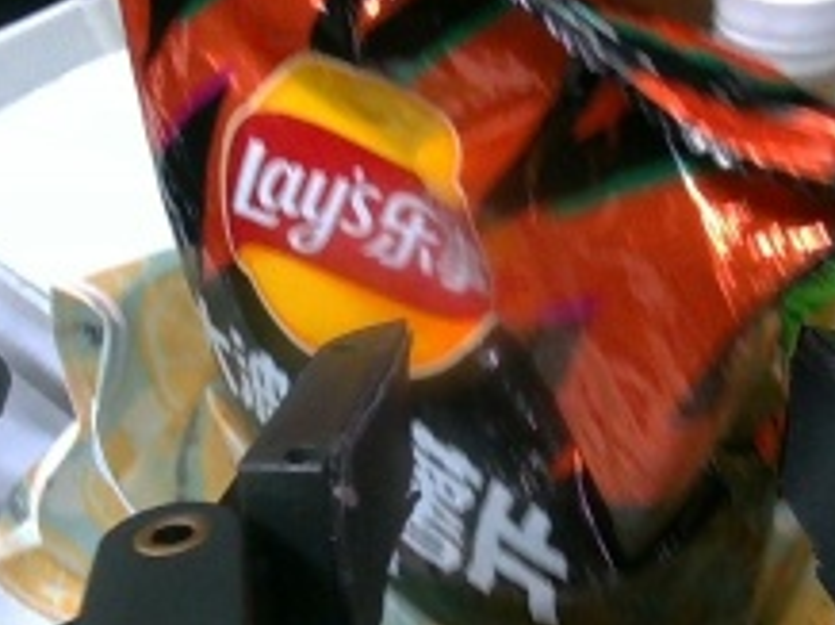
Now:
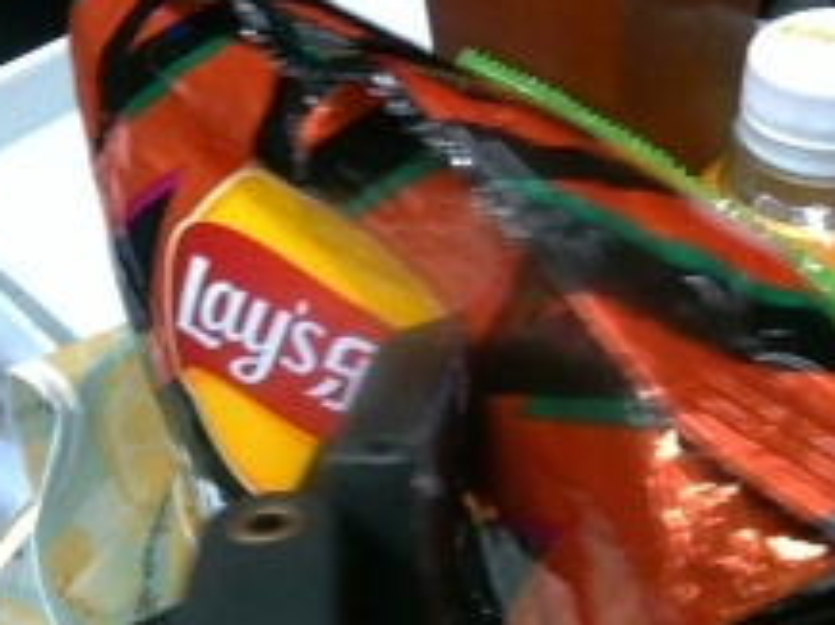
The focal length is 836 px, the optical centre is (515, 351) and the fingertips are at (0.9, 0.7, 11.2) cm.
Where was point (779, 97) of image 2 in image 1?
[749, 6]
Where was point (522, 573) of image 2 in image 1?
[565, 358]
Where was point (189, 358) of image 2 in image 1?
[246, 238]
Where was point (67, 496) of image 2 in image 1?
[115, 399]
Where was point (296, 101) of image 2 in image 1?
out of view
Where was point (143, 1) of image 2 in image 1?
out of view
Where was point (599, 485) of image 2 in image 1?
[639, 239]
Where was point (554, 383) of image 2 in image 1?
[589, 175]
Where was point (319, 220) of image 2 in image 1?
[372, 93]
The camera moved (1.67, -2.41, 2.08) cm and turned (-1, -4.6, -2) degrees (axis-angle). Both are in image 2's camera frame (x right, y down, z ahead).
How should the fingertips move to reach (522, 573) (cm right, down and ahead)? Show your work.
Match in image 1: (565, 358)
Lens distortion: small
With the camera's turn undone = (565, 358) rotated by (1, 4.6, 2) degrees = (633, 346)
Shift in y = 346 − 573 = -227 px
Pixels from centre = 346 − 351 = -5 px
Depth = (focal length × move down − pixels from centre × move ahead) ÷ shift = (836 × (-2.41) − (-5) × 2.08) ÷ (-227) = (-2014.76 − (-10.4)) ÷ (-227) = -2004.36 ÷ (-227) = 8.8 cm
Right of the camera = (x − centre x) × depth ÷ focal length = (522 − 515) × 8.8 ÷ 836 = 0.1 cm
Down from the camera = (y − centre y) × depth ÷ focal length = (573 − 351) × 8.8 ÷ 836 = 2.3 cm
Offset = (right, down, depth) − fingertips = (0.1, 2.3, 8.8) − (0.9, 0.7, 11.2) = (-0.8, 1.6, -2.4) cm
Between the fingers? maybe
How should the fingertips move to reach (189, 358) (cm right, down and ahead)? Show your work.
Match in image 1: (246, 238)
Lens distortion: small
With the camera's turn undone = (246, 238) rotated by (1, 4.6, 2) degrees = (322, 218)
Shift in y = 218 − 358 = -140 px
Pixels from centre = 218 − 351 = -133 px
Depth = (focal length × move down − pixels from centre × move ahead) ÷ shift = (836 × (-2.41) − (-133) × 2.08) ÷ (-140) = (-2014.76 − (-276.64)) ÷ (-140) = -1738.12 ÷ (-140) = 12.4 cm
Right of the camera = (x − centre x) × depth ÷ focal length = (189 − 515) × 12.4 ÷ 836 = -4.8 cm
Down from the camera = (y − centre y) × depth ÷ focal length = (358 − 351) × 12.4 ÷ 836 = 0.1 cm
Offset = (right, down, depth) − fingertips = (-4.8, 0.1, 12.4) − (0.9, 0.7, 11.2) = (-5.7, -0.6, 1.2) cm
Between the fingers? no
